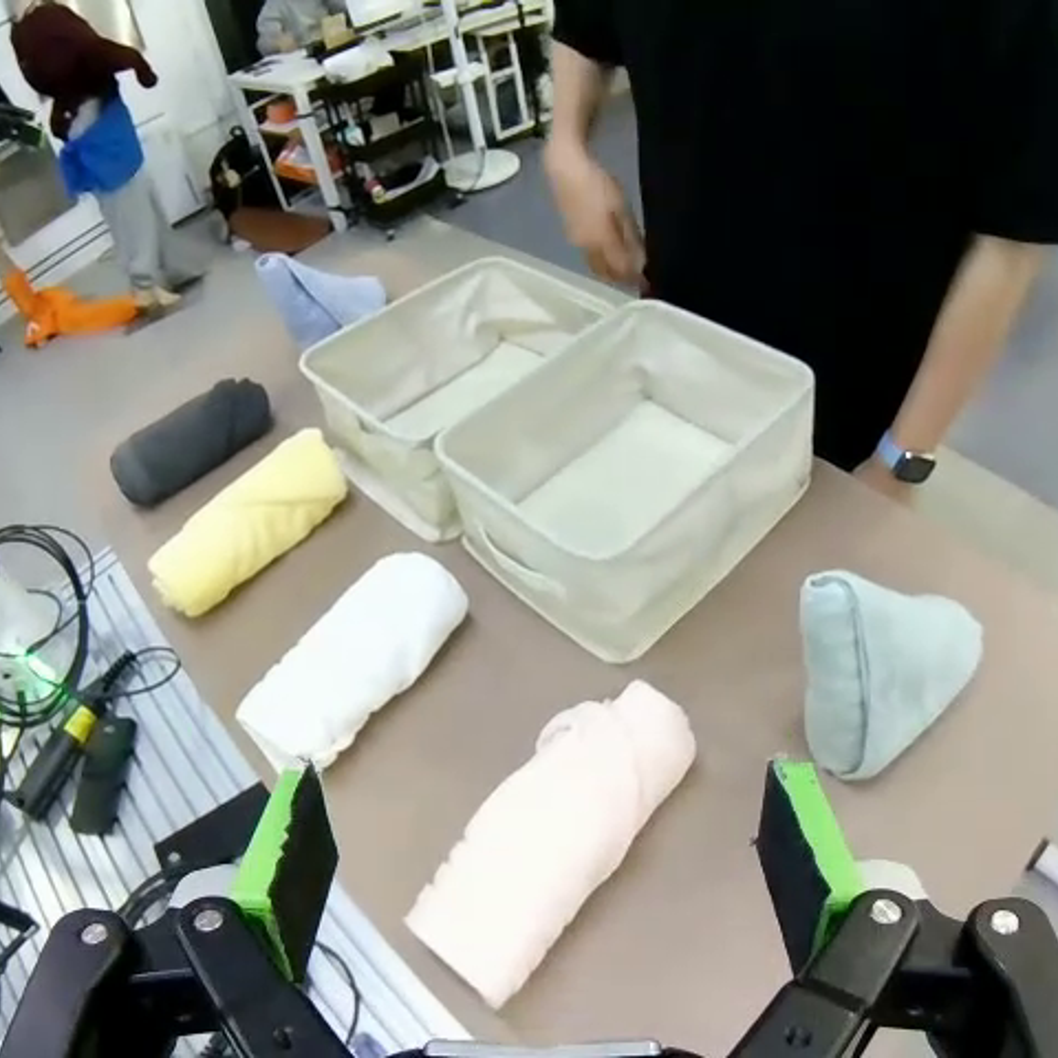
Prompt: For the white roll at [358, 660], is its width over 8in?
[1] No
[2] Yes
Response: [1]

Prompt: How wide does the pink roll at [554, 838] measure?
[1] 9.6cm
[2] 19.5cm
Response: [1]

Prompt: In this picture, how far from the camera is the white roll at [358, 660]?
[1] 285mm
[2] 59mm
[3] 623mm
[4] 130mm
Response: [3]

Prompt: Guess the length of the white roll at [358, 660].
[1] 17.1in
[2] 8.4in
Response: [2]

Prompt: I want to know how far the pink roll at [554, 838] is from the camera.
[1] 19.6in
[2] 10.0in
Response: [1]

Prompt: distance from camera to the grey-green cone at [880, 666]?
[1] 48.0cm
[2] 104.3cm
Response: [1]

